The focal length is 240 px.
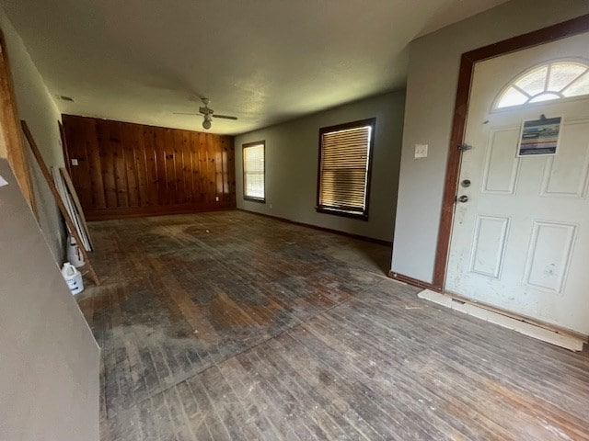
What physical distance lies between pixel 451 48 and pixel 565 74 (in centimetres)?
84

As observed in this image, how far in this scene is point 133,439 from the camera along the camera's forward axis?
103 centimetres

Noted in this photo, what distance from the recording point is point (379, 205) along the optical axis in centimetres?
412

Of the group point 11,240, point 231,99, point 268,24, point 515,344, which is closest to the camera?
point 11,240

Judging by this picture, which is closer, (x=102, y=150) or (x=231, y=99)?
(x=231, y=99)

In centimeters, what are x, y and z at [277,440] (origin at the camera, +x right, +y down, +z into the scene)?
(-7, 97, 104)

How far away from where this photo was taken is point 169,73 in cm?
302

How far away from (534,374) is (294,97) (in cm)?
413

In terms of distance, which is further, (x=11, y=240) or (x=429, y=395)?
(x=429, y=395)

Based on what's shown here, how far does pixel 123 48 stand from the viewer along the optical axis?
2430mm

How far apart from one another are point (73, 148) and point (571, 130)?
8.02 meters

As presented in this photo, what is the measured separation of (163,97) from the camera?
3920 mm

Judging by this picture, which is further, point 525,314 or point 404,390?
point 525,314

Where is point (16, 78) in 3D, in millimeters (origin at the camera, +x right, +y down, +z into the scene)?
(-2450, -1252, 2098)

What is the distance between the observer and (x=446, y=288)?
237 cm

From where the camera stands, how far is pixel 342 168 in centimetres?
465

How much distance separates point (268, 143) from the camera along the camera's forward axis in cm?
636

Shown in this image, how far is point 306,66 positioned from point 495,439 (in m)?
3.40

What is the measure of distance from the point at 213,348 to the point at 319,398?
2.50 ft

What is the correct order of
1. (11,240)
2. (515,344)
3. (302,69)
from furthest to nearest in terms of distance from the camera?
(302,69), (515,344), (11,240)

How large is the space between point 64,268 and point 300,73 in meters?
3.29

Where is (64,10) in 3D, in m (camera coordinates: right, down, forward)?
(-1.83, -1.67, 1.90)

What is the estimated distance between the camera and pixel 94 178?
5715mm
